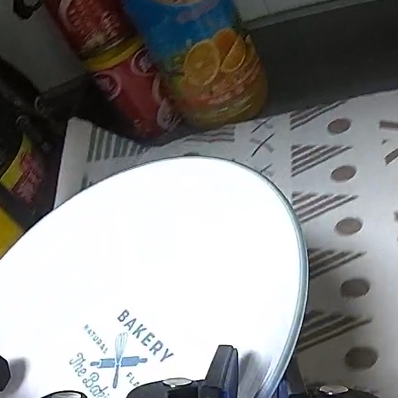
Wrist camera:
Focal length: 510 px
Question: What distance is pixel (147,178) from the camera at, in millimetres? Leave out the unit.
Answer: 216

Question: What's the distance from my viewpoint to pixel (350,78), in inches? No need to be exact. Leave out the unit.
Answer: 16

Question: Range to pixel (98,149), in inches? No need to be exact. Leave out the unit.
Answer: 16

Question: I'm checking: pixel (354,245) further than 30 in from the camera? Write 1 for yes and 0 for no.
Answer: 0

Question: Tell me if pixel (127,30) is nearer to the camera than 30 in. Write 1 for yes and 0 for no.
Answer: 1

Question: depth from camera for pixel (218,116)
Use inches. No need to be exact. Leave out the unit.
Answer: 17

